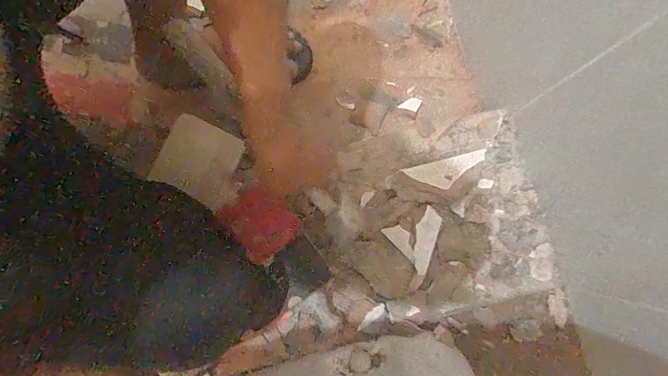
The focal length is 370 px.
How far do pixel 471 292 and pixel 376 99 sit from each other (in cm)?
33.4

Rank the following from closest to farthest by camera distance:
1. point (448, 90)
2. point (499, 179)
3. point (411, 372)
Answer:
point (411, 372) < point (499, 179) < point (448, 90)

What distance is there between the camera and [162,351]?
1.414 ft

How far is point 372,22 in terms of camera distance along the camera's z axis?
2.143ft

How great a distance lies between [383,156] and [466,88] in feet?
0.719

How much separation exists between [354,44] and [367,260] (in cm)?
37.8

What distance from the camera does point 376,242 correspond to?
51.5 cm

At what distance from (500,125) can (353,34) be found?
296mm

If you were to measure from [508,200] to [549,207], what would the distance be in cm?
5.5

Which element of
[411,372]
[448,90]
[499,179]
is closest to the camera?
[411,372]

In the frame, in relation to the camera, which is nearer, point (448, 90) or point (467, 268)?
point (467, 268)

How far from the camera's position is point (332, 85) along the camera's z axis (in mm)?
640

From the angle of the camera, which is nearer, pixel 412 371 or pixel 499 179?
pixel 412 371

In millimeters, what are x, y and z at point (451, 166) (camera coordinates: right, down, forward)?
(160, -29, 508)

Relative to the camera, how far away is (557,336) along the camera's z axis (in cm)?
51.8

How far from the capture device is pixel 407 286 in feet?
1.668

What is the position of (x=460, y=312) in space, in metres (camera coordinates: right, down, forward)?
(0.175, 0.173, 0.516)

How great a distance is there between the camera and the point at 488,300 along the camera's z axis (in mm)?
518

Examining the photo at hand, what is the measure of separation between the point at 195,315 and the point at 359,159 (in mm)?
297

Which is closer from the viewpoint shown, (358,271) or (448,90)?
(358,271)

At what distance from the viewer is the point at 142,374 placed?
42.5cm

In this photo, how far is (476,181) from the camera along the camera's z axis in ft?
1.732

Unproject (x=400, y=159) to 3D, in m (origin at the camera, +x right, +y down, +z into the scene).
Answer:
(0.096, -0.041, 0.537)
